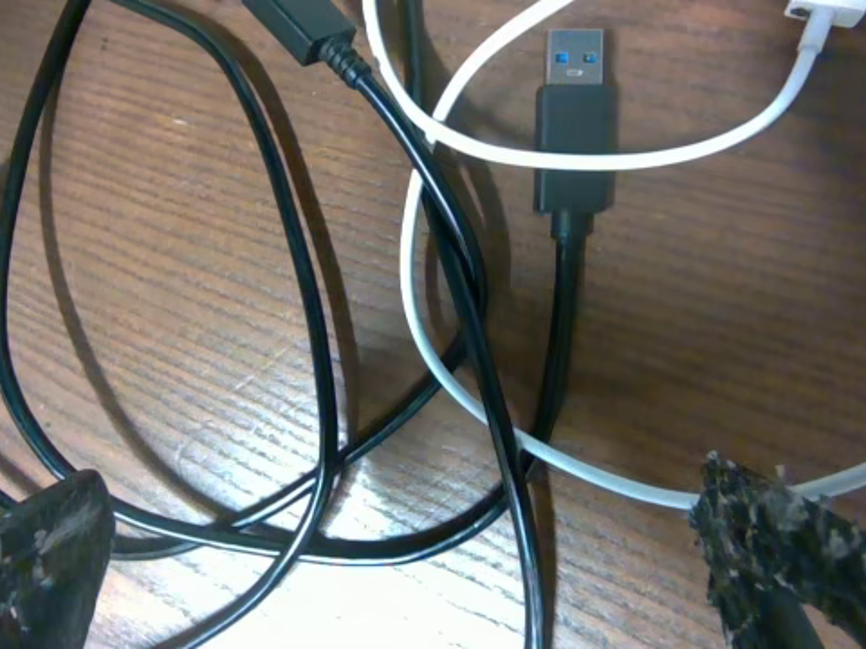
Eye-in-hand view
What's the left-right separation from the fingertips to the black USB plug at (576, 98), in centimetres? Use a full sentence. The lateral move that lines the hand up with the black USB plug at (576, 98) is 3.9 centimetres to the right.
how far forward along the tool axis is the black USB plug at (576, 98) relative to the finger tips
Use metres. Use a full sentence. The fingertips would come level with the black USB plug at (576, 98) after a forward move of 0.064 metres.
